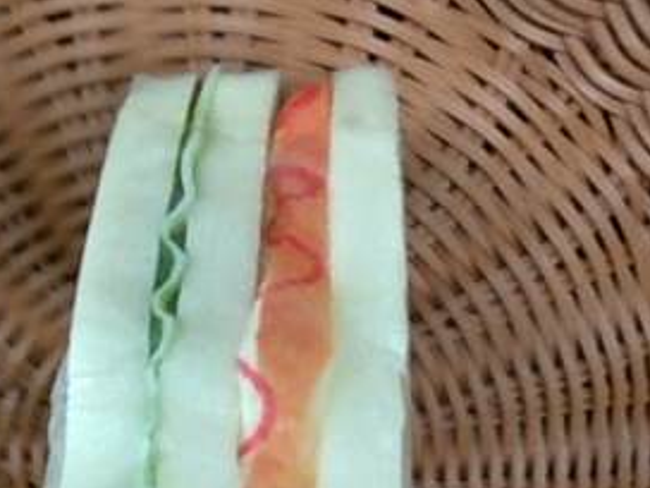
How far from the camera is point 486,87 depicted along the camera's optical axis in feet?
0.619

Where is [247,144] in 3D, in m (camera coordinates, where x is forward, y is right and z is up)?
(0.146, -0.012, 0.015)

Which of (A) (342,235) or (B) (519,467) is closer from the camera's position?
(A) (342,235)

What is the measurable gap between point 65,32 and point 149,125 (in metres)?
0.048

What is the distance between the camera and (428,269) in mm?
196

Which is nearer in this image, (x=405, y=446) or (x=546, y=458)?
(x=405, y=446)

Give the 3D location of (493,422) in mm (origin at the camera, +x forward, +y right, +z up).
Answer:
(205, 37, -40)

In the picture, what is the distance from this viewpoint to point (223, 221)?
138 mm

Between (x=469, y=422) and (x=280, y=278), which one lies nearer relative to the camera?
(x=280, y=278)

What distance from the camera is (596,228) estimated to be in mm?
194

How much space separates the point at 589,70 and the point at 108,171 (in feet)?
0.310

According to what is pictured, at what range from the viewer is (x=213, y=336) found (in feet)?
0.421

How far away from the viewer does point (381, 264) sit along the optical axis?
0.449 ft

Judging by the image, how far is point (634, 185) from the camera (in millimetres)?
192

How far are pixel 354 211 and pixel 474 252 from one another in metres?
0.061

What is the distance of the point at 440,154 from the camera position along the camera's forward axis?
0.624 ft

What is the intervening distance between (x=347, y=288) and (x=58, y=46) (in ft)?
0.287

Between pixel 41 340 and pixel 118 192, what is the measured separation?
71mm

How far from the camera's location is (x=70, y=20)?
184 mm

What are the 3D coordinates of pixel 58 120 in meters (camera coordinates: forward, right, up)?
(0.188, -0.054, 0.024)
